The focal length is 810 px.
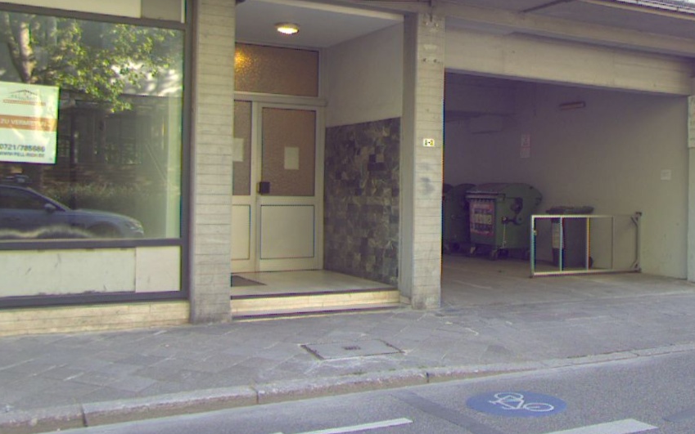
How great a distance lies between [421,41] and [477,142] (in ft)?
27.1

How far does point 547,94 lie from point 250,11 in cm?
763

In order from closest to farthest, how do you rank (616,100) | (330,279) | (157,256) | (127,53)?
(157,256)
(330,279)
(127,53)
(616,100)

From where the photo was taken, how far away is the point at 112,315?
26.6 ft

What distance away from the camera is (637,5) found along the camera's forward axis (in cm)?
972

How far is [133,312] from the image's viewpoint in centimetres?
821

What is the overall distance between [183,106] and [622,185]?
8.31 m

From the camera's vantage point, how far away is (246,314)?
8.60m

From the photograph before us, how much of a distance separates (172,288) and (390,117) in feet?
10.6

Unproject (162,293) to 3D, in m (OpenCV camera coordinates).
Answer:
(-1.84, 0.73, 8.31)

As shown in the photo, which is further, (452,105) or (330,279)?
(452,105)

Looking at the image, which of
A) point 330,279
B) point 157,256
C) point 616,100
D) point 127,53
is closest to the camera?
point 157,256

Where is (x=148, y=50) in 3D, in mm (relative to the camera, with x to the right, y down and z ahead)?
(-2272, -1850, 9421)

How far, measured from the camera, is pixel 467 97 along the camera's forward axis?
1583 cm

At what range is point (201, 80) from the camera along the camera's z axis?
826 cm

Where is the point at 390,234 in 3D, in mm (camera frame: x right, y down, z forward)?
(531, 203, 9771)

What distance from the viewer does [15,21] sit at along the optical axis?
8338 mm

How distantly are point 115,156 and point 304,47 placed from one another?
3.08 metres

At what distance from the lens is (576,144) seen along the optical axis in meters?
14.6

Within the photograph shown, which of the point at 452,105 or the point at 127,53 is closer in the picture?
the point at 127,53

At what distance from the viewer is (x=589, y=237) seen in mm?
14334

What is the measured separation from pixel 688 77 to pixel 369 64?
209 inches

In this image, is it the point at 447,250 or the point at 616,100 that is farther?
the point at 447,250
